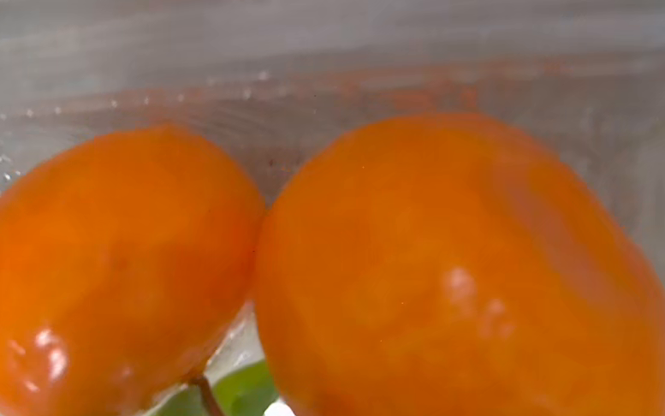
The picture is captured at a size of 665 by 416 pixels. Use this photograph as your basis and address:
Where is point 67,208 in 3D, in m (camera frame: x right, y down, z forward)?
(-0.046, 0.000, 0.094)

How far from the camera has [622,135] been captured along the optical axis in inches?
4.96

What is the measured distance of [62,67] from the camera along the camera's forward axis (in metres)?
0.152

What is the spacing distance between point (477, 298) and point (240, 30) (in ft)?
0.287

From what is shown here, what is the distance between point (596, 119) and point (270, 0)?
0.072 meters

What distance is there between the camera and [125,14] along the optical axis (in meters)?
0.146

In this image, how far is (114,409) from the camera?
3.82 inches

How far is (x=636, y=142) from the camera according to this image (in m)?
0.126

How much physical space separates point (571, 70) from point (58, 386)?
0.366 ft

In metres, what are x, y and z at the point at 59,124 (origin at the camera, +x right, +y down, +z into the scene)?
(-0.077, -0.022, 0.155)

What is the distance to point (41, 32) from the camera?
15.2 centimetres

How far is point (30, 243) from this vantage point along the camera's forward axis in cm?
9.2

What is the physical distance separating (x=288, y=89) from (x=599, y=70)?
2.43 inches

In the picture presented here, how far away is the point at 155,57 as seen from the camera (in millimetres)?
146

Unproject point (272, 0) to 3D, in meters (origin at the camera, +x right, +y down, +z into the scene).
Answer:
(-0.015, -0.043, 0.138)

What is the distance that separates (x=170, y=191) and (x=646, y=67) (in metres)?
0.091

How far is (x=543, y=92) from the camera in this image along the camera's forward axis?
0.128m

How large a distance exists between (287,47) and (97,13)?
52 millimetres
